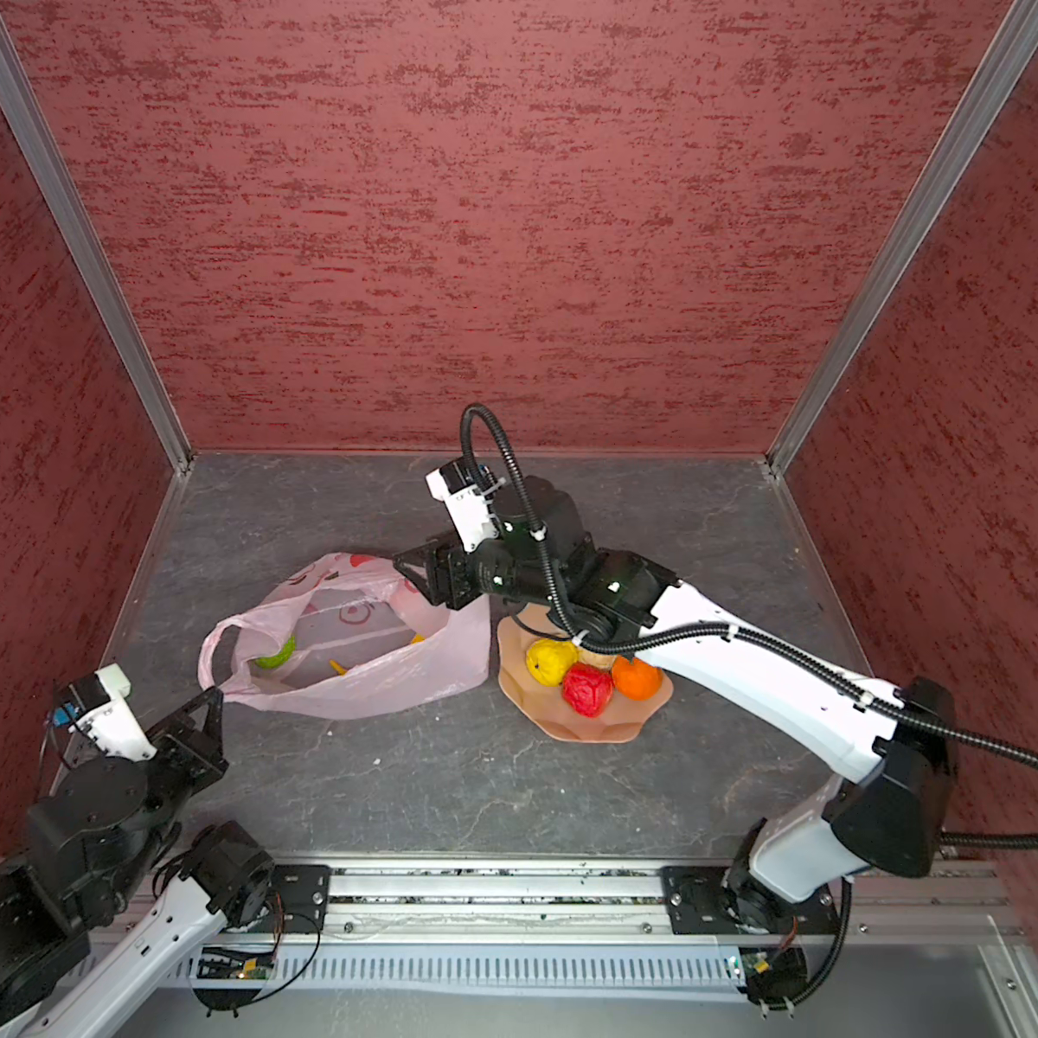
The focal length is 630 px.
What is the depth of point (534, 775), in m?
0.856
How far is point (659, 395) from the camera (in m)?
1.160
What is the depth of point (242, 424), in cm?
122.1
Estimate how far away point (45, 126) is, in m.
0.815
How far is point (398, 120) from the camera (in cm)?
80.1
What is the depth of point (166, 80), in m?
0.776
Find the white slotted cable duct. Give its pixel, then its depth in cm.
(452, 972), 71.5 cm
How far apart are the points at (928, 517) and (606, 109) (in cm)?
71.3
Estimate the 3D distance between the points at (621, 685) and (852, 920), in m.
0.356
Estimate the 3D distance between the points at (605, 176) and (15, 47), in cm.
74.8
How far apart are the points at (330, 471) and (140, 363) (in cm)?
37.5
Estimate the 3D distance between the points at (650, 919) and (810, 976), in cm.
18.0
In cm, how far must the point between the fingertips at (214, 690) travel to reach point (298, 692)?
10.3
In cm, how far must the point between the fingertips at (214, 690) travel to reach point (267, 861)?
19.9
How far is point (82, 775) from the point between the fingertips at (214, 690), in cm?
20.0
